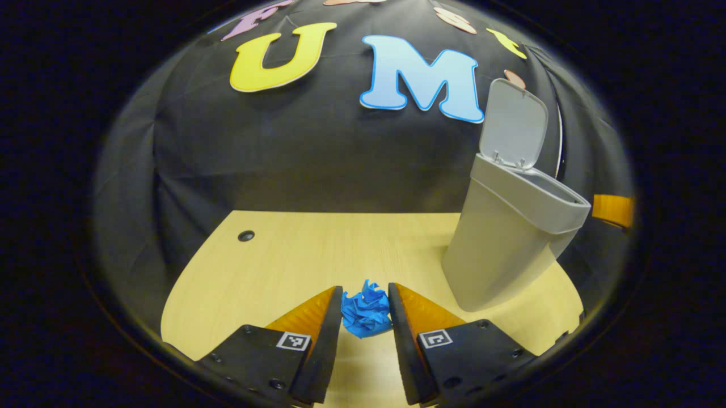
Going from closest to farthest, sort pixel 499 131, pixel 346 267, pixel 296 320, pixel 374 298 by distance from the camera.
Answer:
pixel 296 320 < pixel 374 298 < pixel 499 131 < pixel 346 267

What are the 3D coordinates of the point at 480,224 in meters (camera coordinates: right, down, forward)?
(0.203, 0.031, 0.265)

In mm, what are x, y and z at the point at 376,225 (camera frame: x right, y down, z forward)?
(42, 57, 550)

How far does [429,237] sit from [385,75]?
54.0cm

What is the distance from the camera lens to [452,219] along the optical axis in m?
0.592

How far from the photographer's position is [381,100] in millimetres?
395

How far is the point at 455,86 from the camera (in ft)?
1.207

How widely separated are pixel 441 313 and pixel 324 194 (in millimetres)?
502

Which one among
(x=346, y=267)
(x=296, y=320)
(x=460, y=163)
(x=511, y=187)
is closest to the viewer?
(x=296, y=320)

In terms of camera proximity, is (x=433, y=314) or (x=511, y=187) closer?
(x=433, y=314)

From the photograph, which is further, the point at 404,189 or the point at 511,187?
the point at 404,189

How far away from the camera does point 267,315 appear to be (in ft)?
0.835

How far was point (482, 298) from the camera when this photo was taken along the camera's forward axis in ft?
0.768

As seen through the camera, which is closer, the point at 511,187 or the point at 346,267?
the point at 511,187

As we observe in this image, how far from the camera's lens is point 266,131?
0.415 metres

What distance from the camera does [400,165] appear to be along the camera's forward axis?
1.663ft

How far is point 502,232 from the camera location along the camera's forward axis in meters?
0.205

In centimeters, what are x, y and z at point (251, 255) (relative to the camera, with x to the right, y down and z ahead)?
(-29.0, 13.8, 39.4)

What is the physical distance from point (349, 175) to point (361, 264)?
0.281 meters

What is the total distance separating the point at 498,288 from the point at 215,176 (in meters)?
0.819

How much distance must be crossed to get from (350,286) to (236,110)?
621mm

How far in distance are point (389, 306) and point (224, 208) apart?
682mm

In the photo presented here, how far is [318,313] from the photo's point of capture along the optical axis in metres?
0.094
